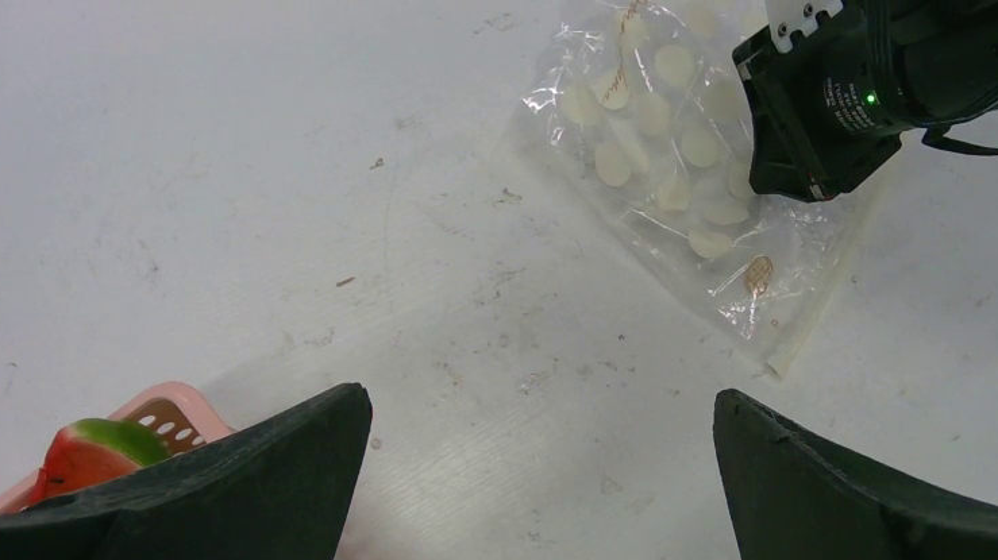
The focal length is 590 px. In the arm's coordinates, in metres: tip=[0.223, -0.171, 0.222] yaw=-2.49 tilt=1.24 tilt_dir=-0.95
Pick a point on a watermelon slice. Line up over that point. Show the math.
Watermelon slice: at (103, 448)
Where the gripper would land: (527, 483)
Error right in the image ≈ -0.183 m
Error up in the image ≈ 0.001 m
Image right, in the arm's axes = (cos(yaw), sin(yaw)) = (cos(-2.49), sin(-2.49)) = (-0.795, -0.606)
Image up, in the arm's axes = (-sin(yaw), cos(yaw)) = (0.606, -0.795)
Move = error right × image right + error up × image up = -0.183 × (-0.795, -0.606) + 0.001 × (0.606, -0.795) = (0.146, 0.110) m
Goal = tip + move = (0.223, -0.171) + (0.146, 0.110) = (0.369, -0.061) m
Length of the move = √(0.146² + 0.110²) = 0.183 m
Already lined up (within 0.02 m)? 0.183 ≥ 0.02, so no
